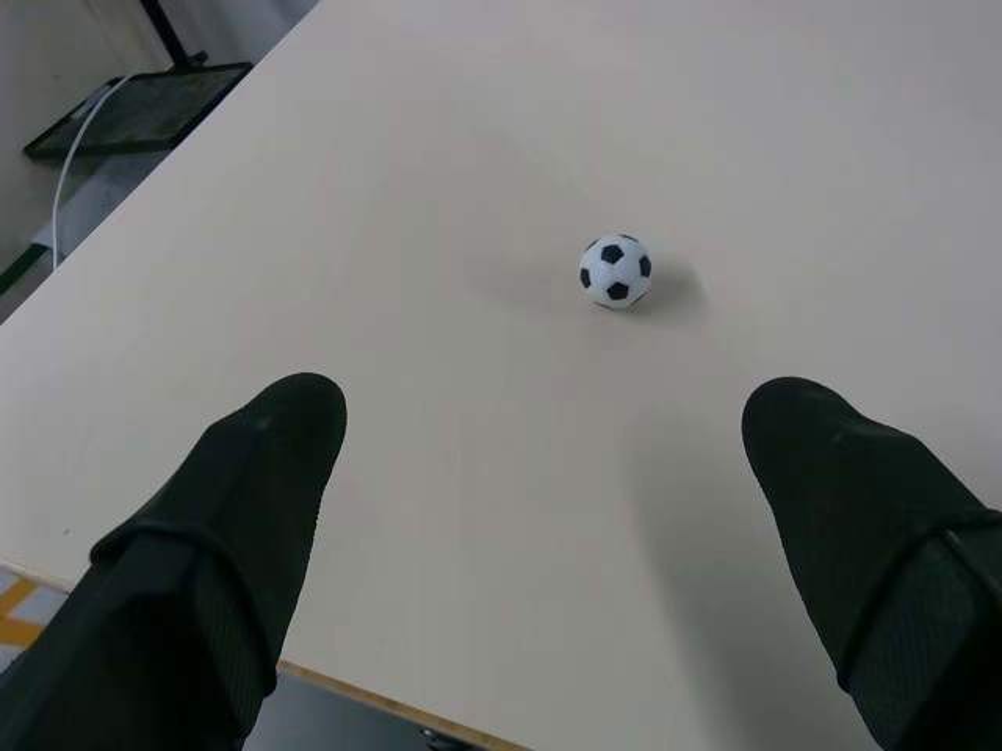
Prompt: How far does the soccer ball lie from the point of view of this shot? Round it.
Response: Approximately 8 inches.

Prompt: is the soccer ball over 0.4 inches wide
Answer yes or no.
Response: Yes.

